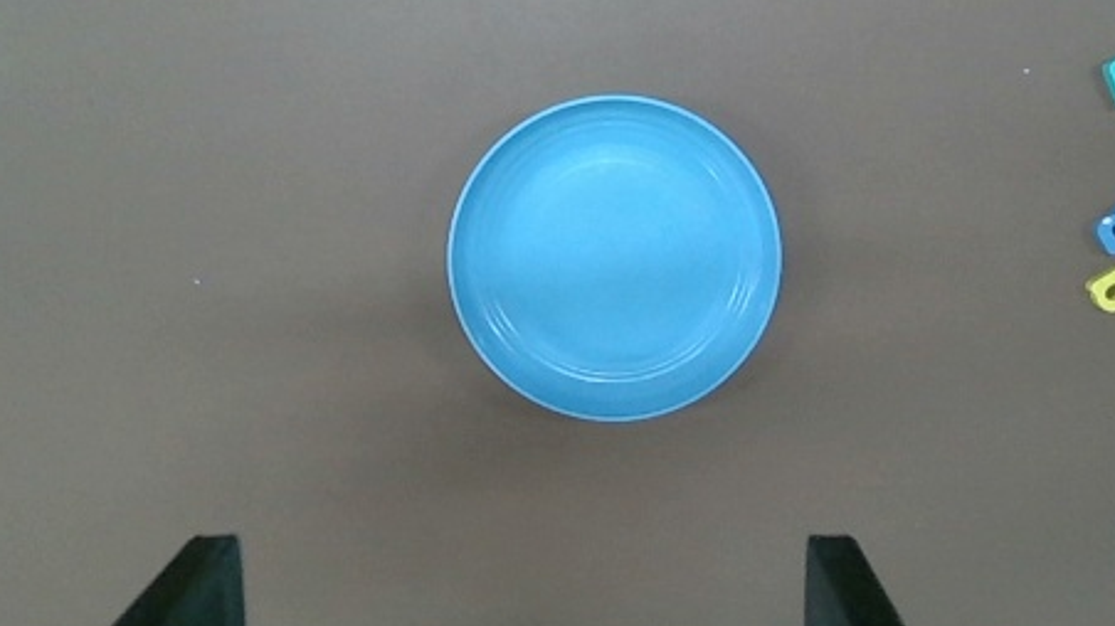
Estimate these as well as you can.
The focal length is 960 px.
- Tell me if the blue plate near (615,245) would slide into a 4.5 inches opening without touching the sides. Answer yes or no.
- no
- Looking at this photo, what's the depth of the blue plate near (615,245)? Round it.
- roughly 58 centimeters
